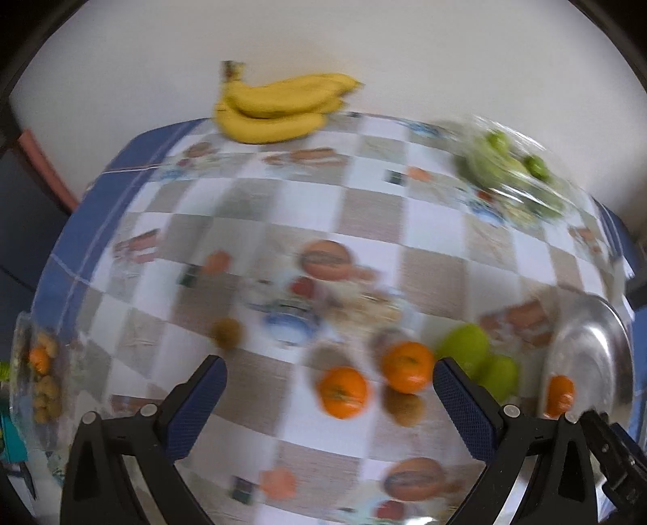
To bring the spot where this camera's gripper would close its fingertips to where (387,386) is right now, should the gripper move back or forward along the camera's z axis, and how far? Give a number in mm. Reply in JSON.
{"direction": "forward", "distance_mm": 44}

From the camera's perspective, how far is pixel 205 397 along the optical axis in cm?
8.3

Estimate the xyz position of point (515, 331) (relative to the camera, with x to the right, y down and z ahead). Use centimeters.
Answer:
(17.7, 4.5, 18.2)

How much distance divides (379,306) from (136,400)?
0.25 m

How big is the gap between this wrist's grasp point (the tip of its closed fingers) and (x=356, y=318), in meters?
0.07

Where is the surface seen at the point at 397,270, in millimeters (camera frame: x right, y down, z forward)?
(61, -12, 213)

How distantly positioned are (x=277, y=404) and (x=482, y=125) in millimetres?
424

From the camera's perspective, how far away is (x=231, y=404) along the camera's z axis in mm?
172

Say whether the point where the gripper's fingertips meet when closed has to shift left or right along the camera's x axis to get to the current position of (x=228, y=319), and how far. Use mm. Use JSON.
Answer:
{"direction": "left", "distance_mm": 78}

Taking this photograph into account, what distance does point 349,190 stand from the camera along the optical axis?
0.833 feet

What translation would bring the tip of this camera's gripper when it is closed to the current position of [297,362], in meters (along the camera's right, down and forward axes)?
(-0.024, 0.026, 0.055)

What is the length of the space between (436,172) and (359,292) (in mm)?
193

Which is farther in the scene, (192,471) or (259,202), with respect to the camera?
(259,202)

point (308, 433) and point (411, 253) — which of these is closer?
point (308, 433)

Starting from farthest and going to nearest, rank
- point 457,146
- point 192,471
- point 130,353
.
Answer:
point 457,146 > point 130,353 > point 192,471

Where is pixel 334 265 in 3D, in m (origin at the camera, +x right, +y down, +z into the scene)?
(0.006, -0.017, 0.218)

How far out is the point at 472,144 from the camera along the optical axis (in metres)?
0.23

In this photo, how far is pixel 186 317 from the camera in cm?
20.4

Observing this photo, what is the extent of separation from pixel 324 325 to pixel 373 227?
10.6 centimetres

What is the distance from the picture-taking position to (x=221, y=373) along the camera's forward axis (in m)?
0.10

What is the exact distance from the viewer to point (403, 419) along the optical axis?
0.15 m

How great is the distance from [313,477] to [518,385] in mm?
192

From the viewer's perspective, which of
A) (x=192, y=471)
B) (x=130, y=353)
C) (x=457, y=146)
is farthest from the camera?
(x=457, y=146)

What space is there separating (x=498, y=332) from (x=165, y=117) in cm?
69.9

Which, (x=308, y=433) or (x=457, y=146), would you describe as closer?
(x=308, y=433)

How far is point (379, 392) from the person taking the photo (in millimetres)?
173

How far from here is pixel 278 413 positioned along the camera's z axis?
169 mm
